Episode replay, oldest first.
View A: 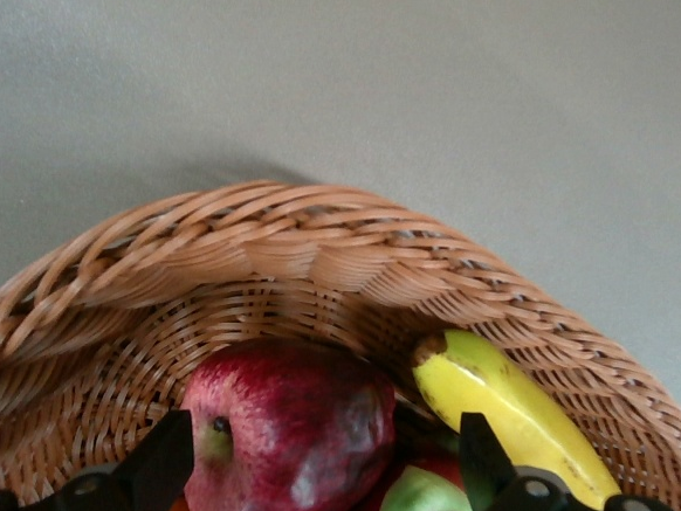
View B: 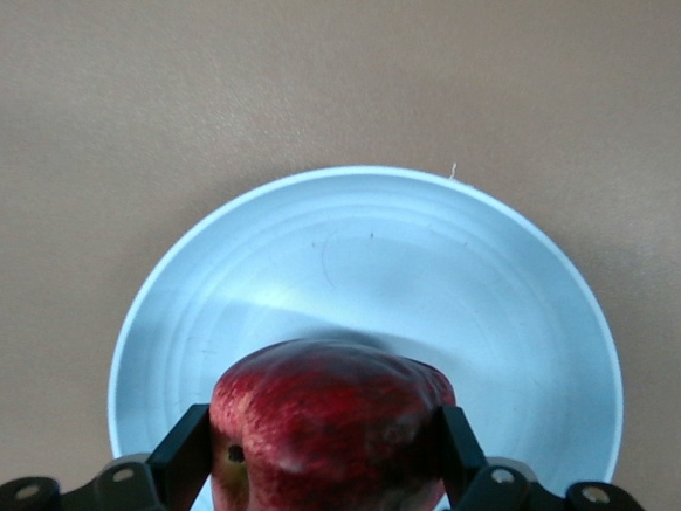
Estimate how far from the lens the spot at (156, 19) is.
about 18.2 cm
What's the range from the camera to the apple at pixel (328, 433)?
about 11.4 cm
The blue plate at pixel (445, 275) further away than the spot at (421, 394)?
yep
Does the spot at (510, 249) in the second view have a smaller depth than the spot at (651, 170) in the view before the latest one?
yep
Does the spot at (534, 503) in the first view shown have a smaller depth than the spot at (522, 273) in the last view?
yep
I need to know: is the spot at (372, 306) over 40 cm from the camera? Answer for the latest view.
nope
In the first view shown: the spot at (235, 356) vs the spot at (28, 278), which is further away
the spot at (235, 356)
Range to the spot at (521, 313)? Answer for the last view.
about 18.0 cm
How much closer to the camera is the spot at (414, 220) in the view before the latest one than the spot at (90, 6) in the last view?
3.8 cm
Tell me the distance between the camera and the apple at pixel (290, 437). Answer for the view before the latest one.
about 13.8 cm
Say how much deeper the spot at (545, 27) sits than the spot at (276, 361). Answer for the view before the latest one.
about 5.7 cm
